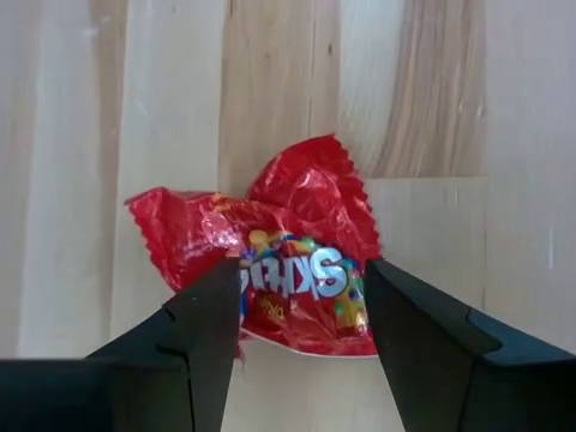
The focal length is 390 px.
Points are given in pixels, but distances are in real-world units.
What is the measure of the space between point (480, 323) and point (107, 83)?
15.7 cm

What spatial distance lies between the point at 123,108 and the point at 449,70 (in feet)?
0.395

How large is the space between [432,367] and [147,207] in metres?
0.087

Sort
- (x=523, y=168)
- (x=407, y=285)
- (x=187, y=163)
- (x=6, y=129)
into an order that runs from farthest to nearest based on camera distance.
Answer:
1. (x=6, y=129)
2. (x=187, y=163)
3. (x=523, y=168)
4. (x=407, y=285)

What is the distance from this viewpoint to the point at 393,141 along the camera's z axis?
4.89 inches

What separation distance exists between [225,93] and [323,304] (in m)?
0.083

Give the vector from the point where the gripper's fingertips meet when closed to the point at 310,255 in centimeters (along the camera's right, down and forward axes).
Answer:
(-0.1, -0.7, 0.3)

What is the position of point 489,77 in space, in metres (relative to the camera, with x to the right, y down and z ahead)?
(0.060, -0.042, 0.118)

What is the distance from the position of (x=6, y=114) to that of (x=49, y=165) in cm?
3.7

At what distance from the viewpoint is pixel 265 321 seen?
4.60 inches

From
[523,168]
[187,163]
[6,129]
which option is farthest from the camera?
[6,129]

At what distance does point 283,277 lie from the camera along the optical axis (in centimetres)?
11.4

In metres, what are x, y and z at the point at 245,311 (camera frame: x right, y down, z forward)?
(-0.013, 0.029, 0.118)

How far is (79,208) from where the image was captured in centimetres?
15.5

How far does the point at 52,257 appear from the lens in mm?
158

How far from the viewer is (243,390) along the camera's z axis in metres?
0.131

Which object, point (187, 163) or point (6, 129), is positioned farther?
point (6, 129)

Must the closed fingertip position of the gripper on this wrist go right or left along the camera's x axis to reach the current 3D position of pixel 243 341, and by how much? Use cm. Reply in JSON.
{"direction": "left", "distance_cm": 2.2}

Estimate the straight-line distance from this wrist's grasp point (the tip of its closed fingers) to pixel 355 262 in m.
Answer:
0.015

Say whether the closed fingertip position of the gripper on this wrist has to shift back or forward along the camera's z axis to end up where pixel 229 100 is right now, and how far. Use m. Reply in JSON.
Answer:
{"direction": "forward", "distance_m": 0.031}

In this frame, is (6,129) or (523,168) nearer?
(523,168)

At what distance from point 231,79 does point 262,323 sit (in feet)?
0.284

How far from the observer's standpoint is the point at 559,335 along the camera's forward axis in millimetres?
108

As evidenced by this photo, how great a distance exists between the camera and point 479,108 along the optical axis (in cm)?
11.8

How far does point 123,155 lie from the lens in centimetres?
15.2

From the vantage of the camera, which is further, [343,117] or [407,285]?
[343,117]

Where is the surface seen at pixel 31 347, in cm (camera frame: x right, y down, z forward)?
(-10.6, 5.4, 15.7)
